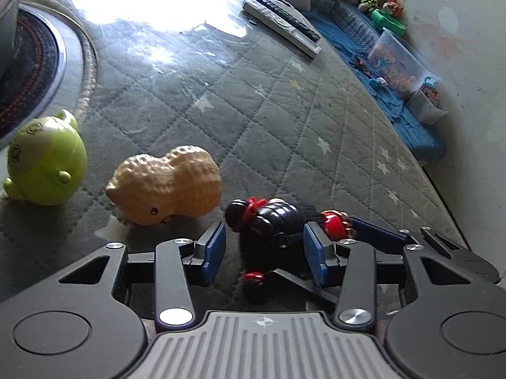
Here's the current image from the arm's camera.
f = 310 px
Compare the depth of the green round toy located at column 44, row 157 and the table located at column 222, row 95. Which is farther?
the table
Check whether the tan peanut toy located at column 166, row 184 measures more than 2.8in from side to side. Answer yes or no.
no
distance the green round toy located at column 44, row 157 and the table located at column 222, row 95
20.5cm
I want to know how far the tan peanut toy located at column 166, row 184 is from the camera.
16.6cm
